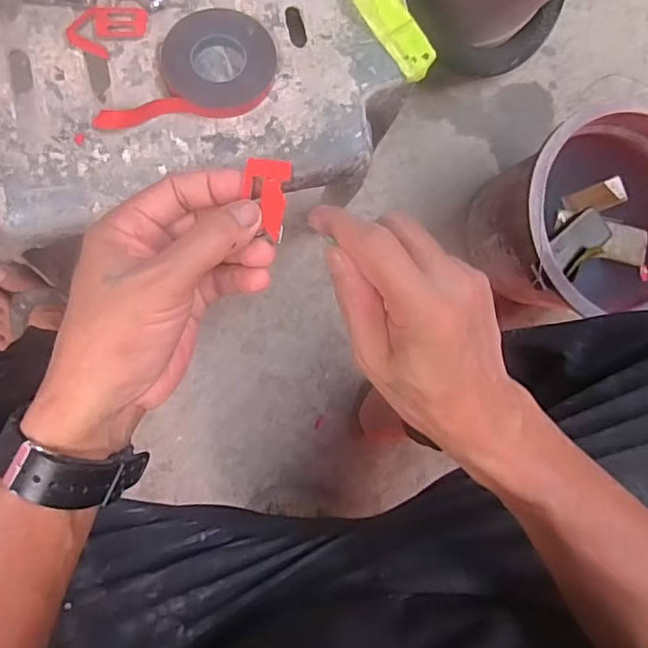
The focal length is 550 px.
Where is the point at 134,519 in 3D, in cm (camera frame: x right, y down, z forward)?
(-13.0, 12.9, 38.4)

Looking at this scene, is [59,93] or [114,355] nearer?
[114,355]

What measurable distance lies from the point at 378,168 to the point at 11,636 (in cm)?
71.3

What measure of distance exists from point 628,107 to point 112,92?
598 millimetres

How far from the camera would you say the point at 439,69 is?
814 millimetres

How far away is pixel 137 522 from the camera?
385 millimetres

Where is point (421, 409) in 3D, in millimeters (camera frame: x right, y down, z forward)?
(48, 40, 290)

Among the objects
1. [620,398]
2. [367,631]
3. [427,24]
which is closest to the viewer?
[367,631]

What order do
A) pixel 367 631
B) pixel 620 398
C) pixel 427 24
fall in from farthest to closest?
1. pixel 427 24
2. pixel 620 398
3. pixel 367 631

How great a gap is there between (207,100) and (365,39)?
0.417 ft

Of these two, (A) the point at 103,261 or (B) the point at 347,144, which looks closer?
(A) the point at 103,261

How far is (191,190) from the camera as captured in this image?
0.28m

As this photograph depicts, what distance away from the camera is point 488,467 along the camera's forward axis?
305 mm

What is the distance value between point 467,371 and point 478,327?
0.074 feet

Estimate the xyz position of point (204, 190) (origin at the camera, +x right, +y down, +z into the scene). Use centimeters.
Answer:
(-6.3, -7.1, 27.7)

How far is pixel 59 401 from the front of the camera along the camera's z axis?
0.24m

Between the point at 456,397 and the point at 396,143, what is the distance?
0.62 m

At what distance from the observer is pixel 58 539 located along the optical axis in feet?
0.86

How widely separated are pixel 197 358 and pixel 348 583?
431mm

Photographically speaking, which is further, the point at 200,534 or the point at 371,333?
the point at 200,534

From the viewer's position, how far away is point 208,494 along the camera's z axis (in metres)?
0.77

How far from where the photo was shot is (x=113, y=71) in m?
0.37

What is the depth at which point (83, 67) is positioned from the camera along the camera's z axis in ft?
1.19
